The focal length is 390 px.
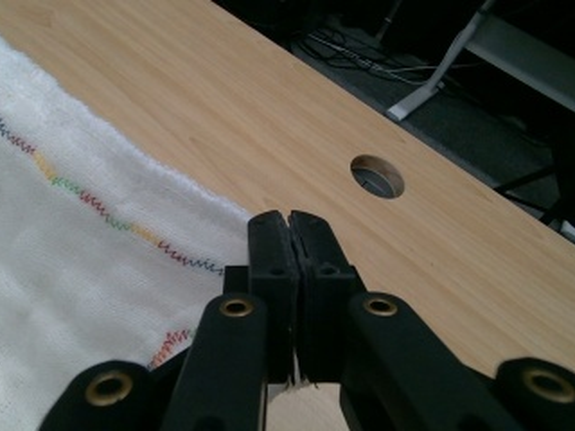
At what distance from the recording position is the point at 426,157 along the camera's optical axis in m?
0.380

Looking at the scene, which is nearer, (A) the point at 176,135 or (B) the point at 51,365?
(B) the point at 51,365

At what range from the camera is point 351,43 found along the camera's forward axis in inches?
78.34

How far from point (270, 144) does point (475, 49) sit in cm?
168.7

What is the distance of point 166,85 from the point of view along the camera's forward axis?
324mm

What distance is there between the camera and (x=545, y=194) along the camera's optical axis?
1.672m

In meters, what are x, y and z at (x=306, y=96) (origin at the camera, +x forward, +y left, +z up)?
(0.381, -0.017, 0.116)

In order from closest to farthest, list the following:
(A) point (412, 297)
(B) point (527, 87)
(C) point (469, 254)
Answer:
(A) point (412, 297)
(C) point (469, 254)
(B) point (527, 87)

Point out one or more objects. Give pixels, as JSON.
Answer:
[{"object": "cloth", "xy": [8, 234]}]

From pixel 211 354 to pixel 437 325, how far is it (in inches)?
9.44

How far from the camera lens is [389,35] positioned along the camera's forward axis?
203.3cm

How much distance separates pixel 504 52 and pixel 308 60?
796 mm

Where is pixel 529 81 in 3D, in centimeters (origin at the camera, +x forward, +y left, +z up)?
(164.6, -96.1, 53.6)

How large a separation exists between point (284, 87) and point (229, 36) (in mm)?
89

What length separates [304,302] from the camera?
80 mm

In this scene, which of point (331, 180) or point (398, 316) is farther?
point (331, 180)

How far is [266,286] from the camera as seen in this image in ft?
0.249

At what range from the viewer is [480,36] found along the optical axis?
169.1 cm
